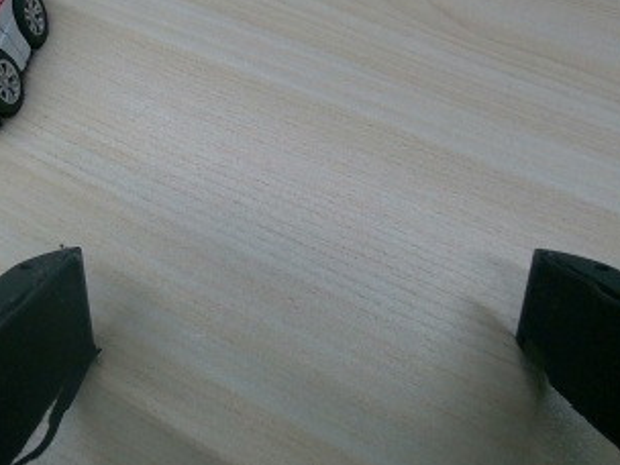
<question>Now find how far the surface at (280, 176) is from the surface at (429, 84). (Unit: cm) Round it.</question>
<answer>6 centimeters or so.</answer>
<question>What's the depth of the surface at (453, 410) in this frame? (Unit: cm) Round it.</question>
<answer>Roughly 9 centimeters from the viewpoint.</answer>
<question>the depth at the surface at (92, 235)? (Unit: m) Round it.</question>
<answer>Roughly 0.10 meters.</answer>
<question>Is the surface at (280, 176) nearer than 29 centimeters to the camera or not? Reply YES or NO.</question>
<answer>YES</answer>
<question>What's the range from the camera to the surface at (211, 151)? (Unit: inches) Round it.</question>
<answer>It's 5 inches away.</answer>
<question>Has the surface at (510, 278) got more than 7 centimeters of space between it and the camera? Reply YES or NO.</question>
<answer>YES</answer>
